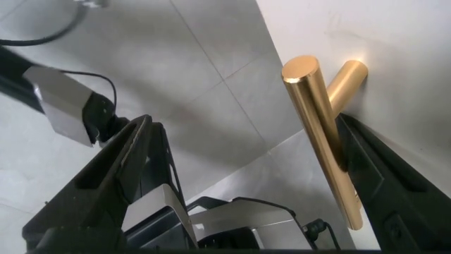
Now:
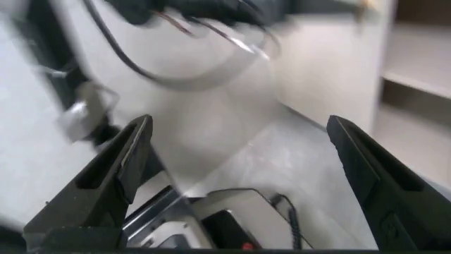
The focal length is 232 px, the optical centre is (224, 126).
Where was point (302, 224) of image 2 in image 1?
out of view
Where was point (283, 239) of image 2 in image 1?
out of view
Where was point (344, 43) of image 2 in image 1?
out of view
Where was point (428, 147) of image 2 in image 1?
out of view
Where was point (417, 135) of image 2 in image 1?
out of view
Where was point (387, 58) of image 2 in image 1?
out of view
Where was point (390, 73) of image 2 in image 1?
out of view
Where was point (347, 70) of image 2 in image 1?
out of view
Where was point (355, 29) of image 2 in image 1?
out of view
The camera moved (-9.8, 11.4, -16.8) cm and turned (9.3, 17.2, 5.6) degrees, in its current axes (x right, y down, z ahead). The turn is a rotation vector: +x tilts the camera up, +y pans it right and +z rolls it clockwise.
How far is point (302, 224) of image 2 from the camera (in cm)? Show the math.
Match in image 1: out of view, so can't triangulate
Estimated depth ≈ 80.2 cm
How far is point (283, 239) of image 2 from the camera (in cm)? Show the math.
Match in image 1: out of view, so can't triangulate
Estimated depth ≈ 56.8 cm
